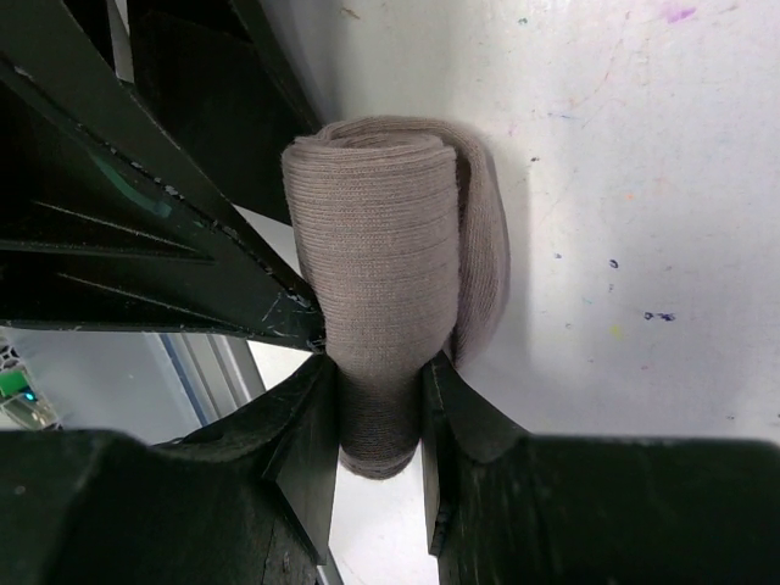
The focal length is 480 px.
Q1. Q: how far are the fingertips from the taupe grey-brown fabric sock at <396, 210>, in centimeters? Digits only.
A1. 6.0

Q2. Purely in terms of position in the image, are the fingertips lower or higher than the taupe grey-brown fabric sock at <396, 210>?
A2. lower

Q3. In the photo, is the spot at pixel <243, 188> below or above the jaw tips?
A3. above

